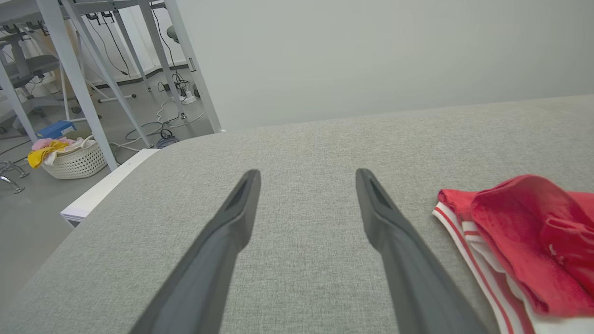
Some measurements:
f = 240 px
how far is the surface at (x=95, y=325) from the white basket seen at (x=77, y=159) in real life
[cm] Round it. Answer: Roughly 122 centimeters.
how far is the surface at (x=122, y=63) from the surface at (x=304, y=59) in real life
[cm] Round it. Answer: Roughly 278 centimeters.
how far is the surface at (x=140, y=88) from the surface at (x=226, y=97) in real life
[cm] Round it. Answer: Roughly 241 centimeters.
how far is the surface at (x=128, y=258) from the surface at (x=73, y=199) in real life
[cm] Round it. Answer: Roughly 113 centimeters.
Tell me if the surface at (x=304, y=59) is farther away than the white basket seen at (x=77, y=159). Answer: no
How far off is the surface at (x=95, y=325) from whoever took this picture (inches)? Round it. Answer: Approximately 8 inches.
